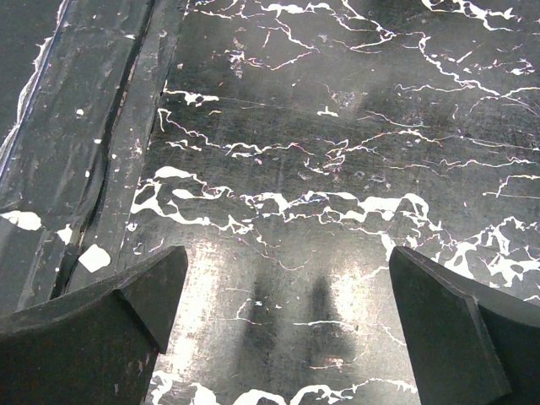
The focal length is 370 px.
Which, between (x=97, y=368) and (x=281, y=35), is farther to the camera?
(x=281, y=35)

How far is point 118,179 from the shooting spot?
29.0 centimetres

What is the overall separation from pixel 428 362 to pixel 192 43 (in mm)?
292

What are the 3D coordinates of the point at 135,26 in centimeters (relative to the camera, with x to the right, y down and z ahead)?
(-11.4, -15.0, 31.8)

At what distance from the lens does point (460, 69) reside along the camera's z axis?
293 mm

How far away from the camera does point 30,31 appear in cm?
31.3

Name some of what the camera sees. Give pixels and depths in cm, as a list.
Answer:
- marbled tabletop [313,126]: 28.4 cm

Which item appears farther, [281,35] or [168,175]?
[281,35]

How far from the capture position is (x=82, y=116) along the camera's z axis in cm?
29.6

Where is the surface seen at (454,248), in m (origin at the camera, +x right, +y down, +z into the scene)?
(0.134, 0.033, 0.256)

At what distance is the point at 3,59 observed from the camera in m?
0.306

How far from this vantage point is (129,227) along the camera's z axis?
0.882ft

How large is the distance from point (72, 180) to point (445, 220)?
0.920ft

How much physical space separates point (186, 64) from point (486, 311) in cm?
28.8

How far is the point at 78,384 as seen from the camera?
78 millimetres

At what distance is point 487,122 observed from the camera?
28.0 centimetres

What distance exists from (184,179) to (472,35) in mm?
268

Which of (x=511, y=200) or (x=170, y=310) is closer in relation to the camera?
(x=170, y=310)
